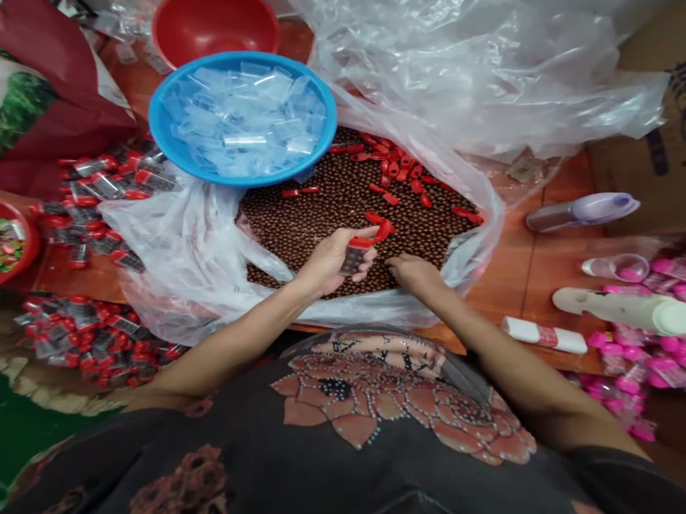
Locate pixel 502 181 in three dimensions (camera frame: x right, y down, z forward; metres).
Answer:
(0.332, -0.211, 0.610)

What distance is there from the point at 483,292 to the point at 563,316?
181 mm

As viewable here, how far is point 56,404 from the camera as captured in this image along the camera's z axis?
654mm

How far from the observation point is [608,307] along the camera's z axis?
1.668 feet

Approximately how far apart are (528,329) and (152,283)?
2.540 feet

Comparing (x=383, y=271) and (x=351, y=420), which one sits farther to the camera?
(x=383, y=271)

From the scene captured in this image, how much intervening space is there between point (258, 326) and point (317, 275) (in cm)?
9.9

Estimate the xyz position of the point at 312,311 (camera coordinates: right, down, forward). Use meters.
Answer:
(-0.057, 0.130, 0.514)

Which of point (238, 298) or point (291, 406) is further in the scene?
point (238, 298)

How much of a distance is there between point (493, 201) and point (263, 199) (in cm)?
43.4

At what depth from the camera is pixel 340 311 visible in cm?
51.2

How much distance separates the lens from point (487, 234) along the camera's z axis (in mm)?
536

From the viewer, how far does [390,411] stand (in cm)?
19.0

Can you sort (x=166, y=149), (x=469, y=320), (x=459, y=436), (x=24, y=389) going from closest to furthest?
(x=459, y=436) < (x=469, y=320) < (x=166, y=149) < (x=24, y=389)

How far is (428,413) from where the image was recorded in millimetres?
192

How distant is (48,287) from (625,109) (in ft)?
3.56

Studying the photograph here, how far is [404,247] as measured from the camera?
57.0cm

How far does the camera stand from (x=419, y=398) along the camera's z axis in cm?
20.4

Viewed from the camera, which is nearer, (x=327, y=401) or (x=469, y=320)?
(x=327, y=401)

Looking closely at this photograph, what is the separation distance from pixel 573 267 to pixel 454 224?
11.69 inches

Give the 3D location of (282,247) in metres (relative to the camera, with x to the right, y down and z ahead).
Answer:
(-0.127, -0.027, 0.579)

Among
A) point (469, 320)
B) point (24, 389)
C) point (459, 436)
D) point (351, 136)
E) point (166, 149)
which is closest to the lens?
point (459, 436)

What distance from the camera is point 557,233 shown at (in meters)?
0.62
